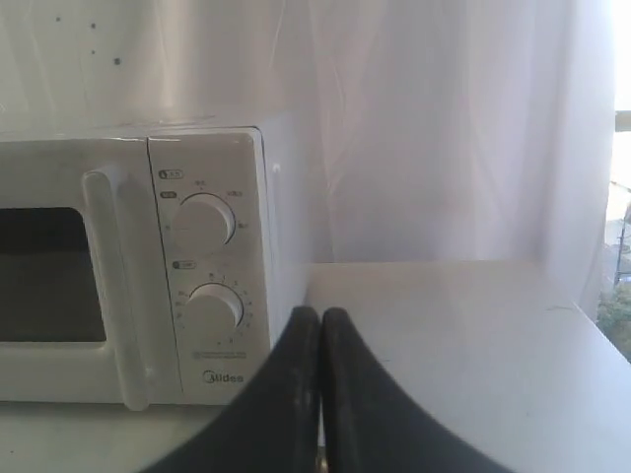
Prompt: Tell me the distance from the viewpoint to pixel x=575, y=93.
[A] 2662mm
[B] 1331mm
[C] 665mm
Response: C

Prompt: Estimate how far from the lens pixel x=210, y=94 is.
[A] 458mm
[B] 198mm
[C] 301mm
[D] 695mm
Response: D

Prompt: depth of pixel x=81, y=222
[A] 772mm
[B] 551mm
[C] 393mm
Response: C

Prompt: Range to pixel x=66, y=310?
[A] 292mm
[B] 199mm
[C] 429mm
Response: C

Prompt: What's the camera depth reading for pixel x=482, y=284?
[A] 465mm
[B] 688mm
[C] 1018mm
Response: B

